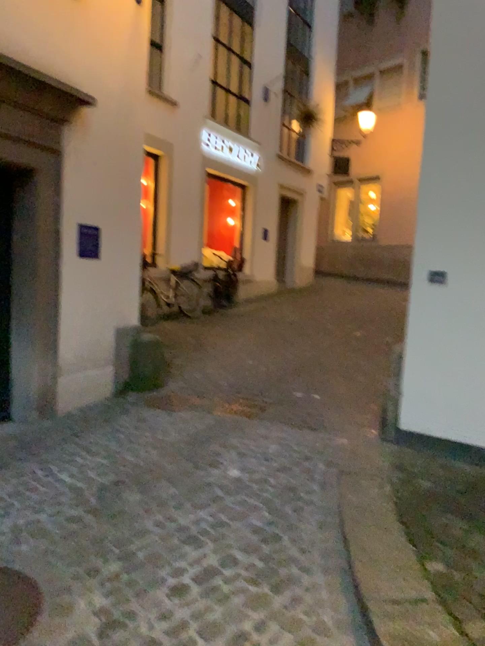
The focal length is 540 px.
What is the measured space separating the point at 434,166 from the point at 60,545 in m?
3.05

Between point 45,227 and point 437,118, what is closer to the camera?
point 437,118

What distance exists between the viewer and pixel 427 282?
3.52 meters

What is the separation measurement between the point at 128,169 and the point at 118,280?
1014 mm

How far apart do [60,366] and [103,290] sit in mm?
783

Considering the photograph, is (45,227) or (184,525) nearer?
(184,525)

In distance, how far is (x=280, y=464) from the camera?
11.1 ft

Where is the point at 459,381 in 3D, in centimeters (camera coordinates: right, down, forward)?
(140, 42, 344)

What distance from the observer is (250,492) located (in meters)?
2.99

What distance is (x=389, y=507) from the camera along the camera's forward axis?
2719 mm

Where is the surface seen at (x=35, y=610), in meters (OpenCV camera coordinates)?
(-0.78, 1.11, 2.02)

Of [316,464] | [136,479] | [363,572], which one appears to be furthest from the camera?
[316,464]

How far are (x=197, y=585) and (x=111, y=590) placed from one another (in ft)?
1.11

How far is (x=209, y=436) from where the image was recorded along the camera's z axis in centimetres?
381

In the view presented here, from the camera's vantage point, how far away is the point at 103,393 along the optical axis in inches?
189

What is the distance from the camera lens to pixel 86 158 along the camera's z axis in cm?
450

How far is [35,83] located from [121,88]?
1.09 m

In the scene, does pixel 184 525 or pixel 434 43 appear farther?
pixel 434 43

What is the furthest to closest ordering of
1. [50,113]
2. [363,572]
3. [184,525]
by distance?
[50,113] → [184,525] → [363,572]

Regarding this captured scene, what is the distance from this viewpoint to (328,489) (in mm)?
3027

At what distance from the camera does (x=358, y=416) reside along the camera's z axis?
466 cm

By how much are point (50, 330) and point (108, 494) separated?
1845 millimetres

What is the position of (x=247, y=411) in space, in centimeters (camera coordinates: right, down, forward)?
(5, 87, 486)
